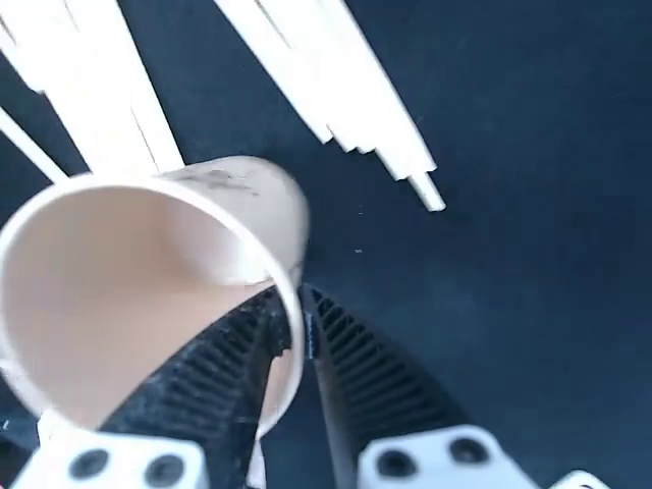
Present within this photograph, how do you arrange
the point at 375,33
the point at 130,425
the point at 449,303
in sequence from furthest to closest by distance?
the point at 449,303, the point at 375,33, the point at 130,425

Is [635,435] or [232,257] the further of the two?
[635,435]

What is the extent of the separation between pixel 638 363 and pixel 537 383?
0.188ft

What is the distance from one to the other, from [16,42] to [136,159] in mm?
63

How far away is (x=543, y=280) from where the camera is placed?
23.9 centimetres

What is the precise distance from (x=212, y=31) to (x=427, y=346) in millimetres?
186

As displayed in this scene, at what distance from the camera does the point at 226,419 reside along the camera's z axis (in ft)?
0.29

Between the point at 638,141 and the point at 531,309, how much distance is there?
3.73 inches

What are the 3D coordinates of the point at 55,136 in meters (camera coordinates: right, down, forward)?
(-0.113, -0.044, 0.199)

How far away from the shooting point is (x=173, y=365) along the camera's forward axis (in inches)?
3.96

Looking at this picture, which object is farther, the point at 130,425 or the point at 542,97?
the point at 542,97

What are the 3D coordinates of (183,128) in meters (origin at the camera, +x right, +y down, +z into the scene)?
(-0.059, -0.048, 0.201)

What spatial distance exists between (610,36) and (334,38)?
11.5 centimetres

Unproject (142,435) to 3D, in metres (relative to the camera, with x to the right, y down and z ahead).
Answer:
(-0.032, 0.035, 0.084)

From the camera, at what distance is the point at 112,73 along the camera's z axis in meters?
0.19

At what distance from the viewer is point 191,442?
0.08 metres

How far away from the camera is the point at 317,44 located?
189 mm

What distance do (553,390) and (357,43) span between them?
0.22m

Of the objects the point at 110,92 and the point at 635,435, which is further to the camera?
the point at 635,435

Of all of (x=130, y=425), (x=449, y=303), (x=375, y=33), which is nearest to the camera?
(x=130, y=425)

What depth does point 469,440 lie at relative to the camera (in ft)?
0.26

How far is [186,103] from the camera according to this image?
0.20 metres

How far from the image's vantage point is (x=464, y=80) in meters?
0.20
